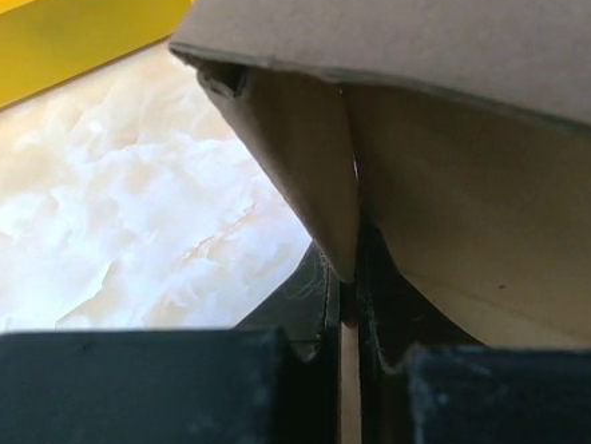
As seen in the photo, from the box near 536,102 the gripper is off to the left.
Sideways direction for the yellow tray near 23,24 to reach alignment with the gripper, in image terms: right.
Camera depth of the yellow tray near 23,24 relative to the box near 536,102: farther.
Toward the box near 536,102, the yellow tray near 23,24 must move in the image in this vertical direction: down.
